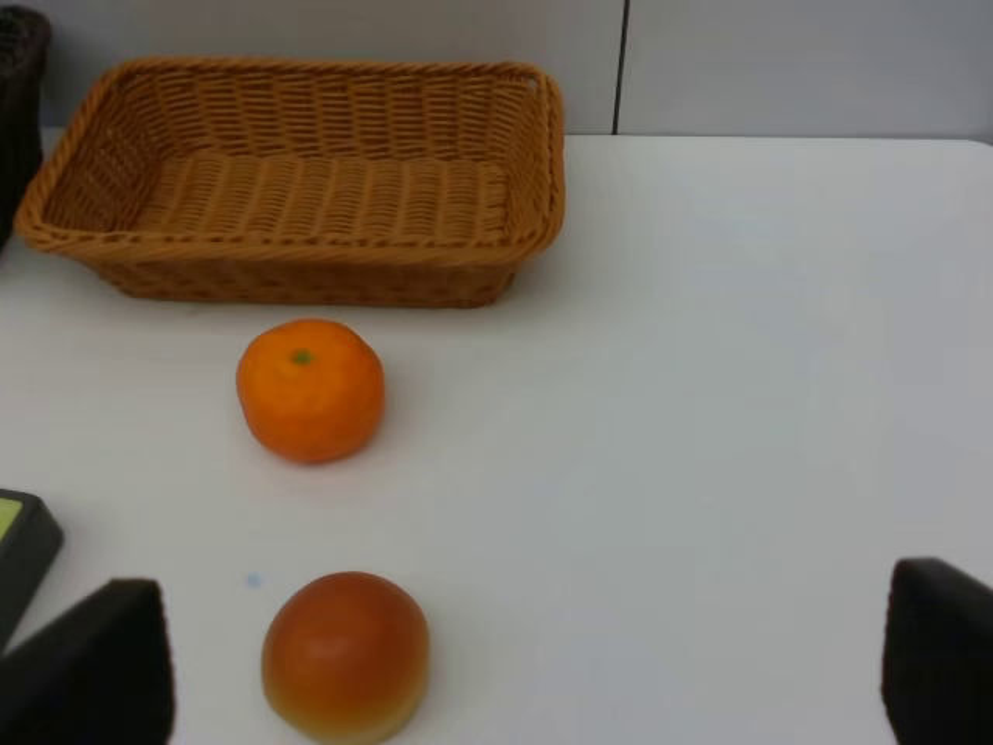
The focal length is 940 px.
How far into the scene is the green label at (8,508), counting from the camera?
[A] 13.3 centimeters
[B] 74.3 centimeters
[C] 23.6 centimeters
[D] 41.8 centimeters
[D] 41.8 centimeters
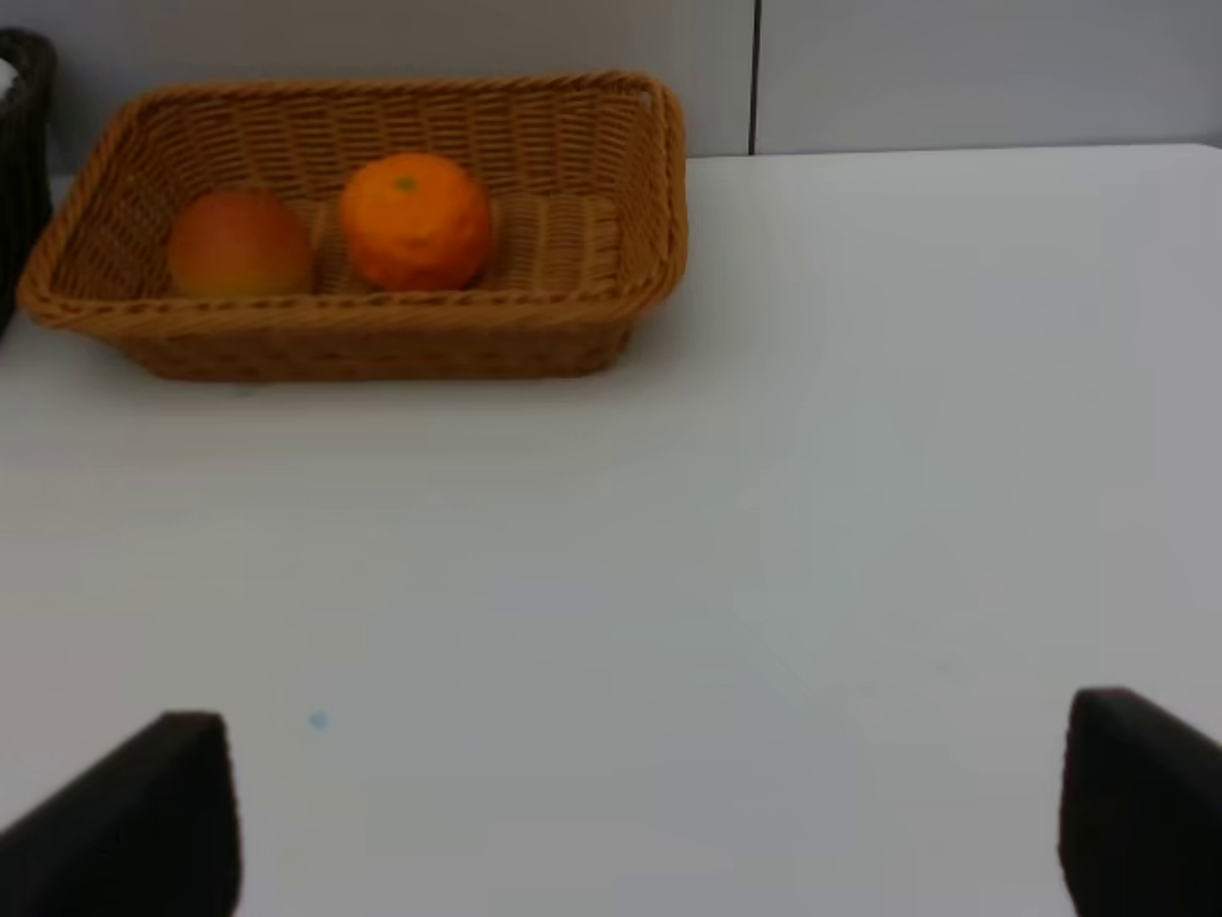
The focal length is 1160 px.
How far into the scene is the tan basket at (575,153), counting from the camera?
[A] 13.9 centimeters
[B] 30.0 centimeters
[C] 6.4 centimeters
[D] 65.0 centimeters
[D] 65.0 centimeters
